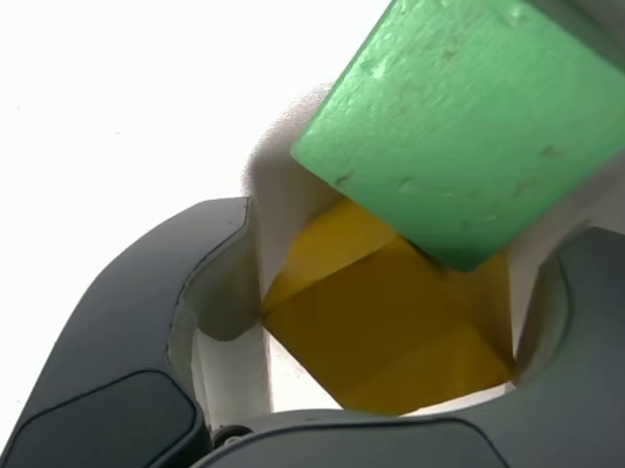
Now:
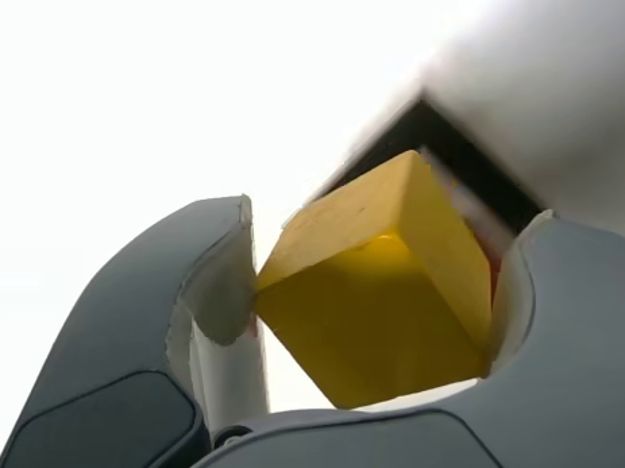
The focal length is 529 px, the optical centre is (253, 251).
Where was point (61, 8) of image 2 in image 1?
out of view
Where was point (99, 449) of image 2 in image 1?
on the gripper
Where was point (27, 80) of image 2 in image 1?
out of view
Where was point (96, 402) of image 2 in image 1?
on the gripper
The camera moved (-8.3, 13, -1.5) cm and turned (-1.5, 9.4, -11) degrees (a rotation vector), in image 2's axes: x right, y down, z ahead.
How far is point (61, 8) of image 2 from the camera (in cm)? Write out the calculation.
Same point in image 1: out of view, so can't triangulate
Depth by eye ~ 24.4 cm
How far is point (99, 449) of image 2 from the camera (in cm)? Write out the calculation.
Same point in image 1: it moves with the camera, so can't triangulate
Depth by eye ~ 6.6 cm
